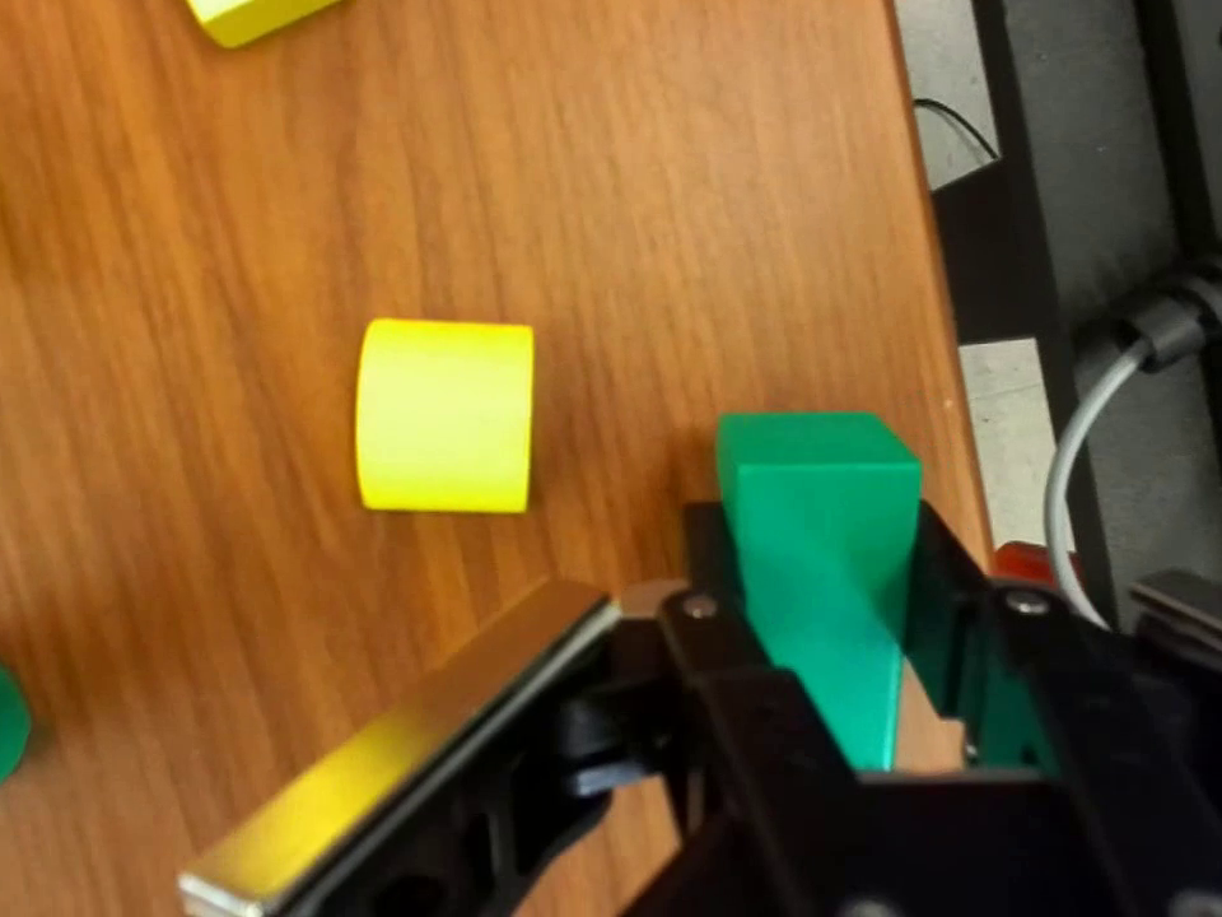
The yellow rounded block at (443, 380): how wide? No need to be exact. Say it as you would aloud.
three centimetres
